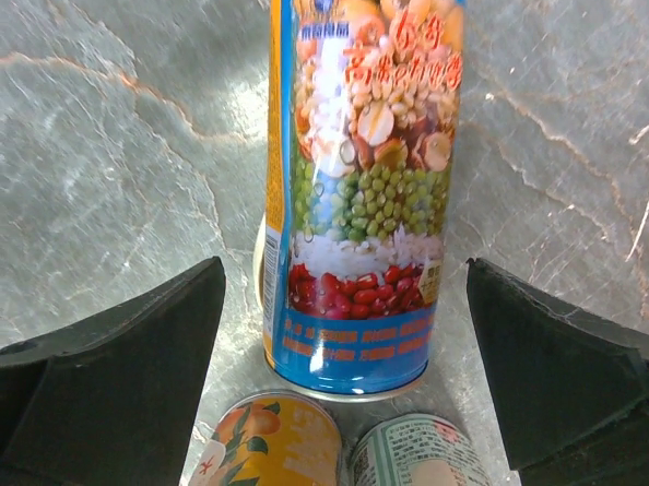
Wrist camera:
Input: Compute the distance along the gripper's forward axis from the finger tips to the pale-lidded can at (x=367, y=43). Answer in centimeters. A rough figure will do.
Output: About 3 centimeters along the axis.
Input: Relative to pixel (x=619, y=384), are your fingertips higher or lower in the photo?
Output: In the photo, the fingertips appear higher than pixel (x=619, y=384).
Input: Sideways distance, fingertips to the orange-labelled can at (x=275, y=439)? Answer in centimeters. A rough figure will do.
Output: About 3 centimeters left, I think.
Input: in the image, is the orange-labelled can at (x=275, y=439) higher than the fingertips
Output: No.
